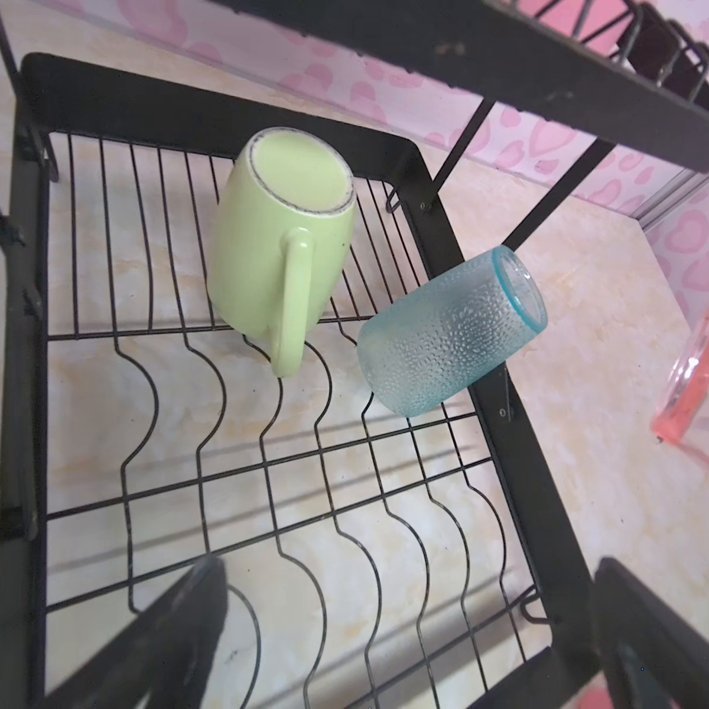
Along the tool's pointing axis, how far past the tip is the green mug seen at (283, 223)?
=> 14 cm
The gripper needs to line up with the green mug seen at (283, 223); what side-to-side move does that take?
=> Left by 6 cm
